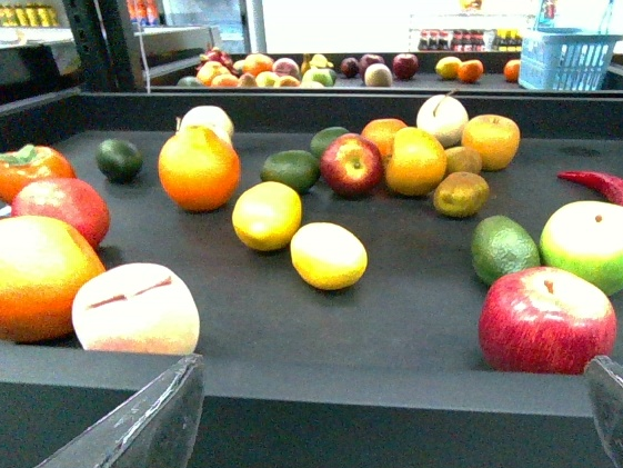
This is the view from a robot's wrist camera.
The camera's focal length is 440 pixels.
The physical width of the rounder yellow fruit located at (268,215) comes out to seven centimetres.
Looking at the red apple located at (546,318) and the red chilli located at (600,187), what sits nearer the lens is the red apple.
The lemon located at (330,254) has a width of seven centimetres.
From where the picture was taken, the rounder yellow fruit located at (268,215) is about forty-four centimetres away.
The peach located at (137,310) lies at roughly twenty-seven centimetres from the camera.
